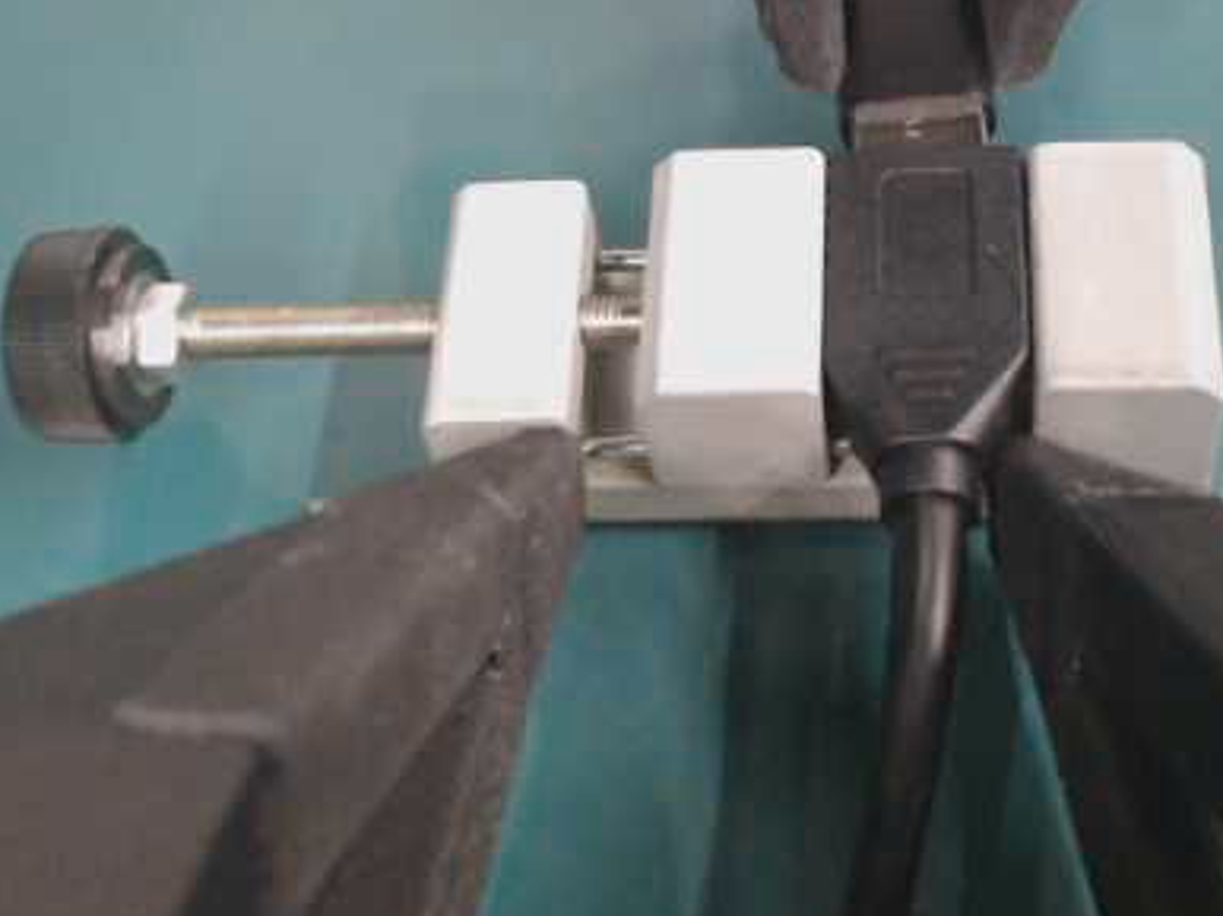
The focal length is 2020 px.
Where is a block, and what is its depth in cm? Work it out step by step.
Position in the image: (1129, 359)
Edges: (1035, 317), (1219, 313)
Apparent span = sqrt((1219 - 1035)^2 + (317 - 313)^2) = 184 px
Physical span ≈ 1.5 cm
Depth = focal length * physical span / apparent span = 2020 * 1.5 / 184 = 16.5 cm
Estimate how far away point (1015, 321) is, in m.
0.159
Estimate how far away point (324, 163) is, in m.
0.199
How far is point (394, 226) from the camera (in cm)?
19.5
